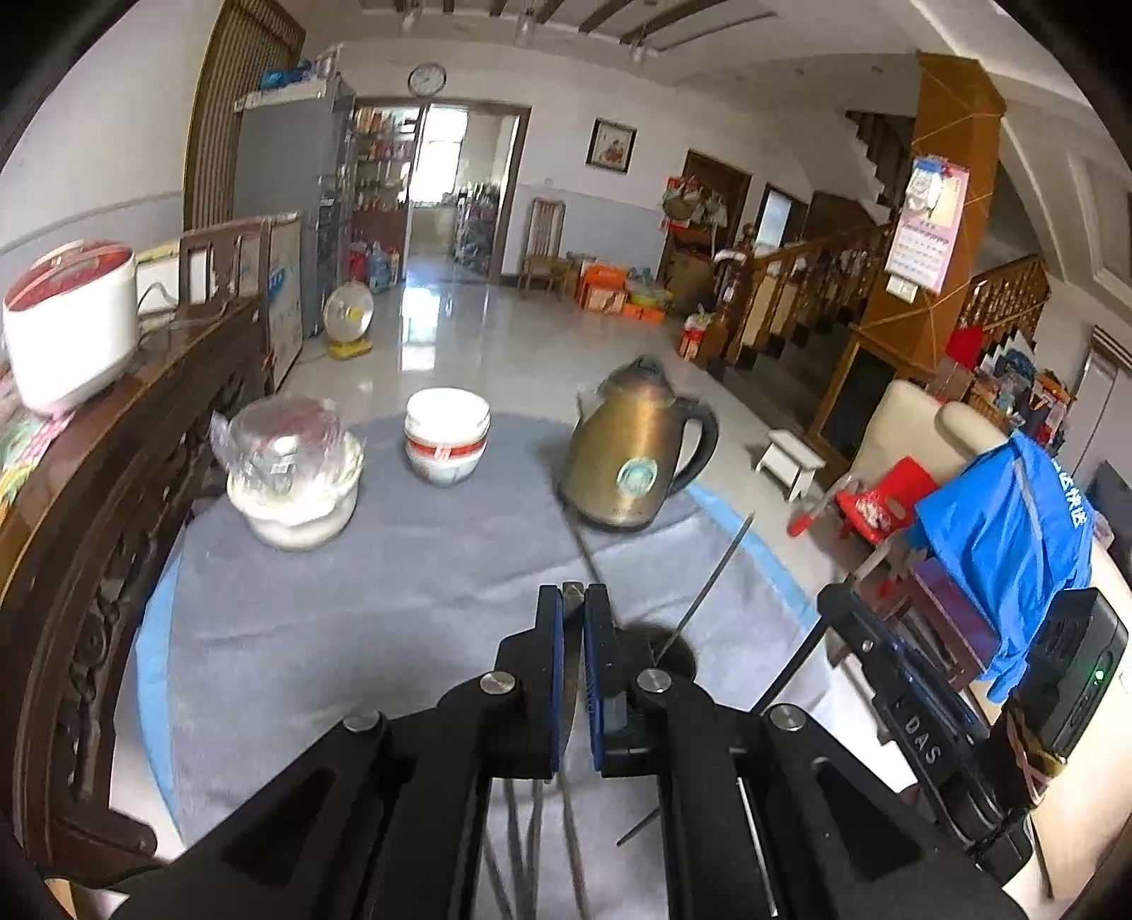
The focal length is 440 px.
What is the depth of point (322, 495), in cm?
42.9
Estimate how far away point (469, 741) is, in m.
0.064
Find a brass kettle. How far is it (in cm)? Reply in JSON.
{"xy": [619, 477], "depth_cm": 55.3}
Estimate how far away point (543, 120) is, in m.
3.212
